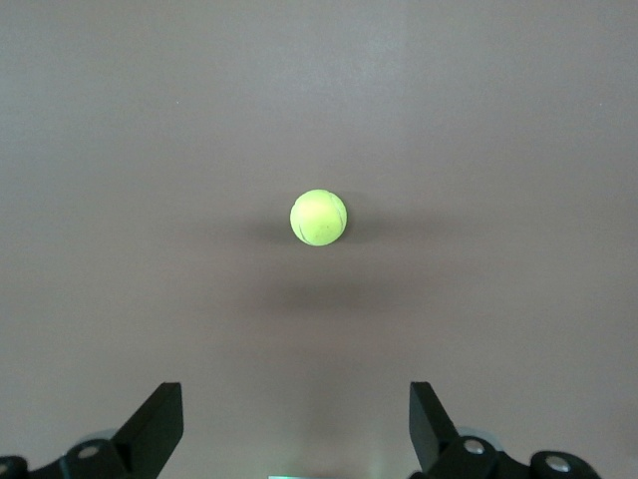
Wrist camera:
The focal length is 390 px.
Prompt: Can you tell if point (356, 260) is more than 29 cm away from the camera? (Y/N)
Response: Y

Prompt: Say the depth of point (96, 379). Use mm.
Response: The camera is 571 mm from point (96, 379).

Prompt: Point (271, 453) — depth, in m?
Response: 0.590 m.

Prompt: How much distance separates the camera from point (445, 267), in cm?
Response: That's 49.4 cm.

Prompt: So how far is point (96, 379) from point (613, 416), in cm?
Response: I'd say 74.9 cm.

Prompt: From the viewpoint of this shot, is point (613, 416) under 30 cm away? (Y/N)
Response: N

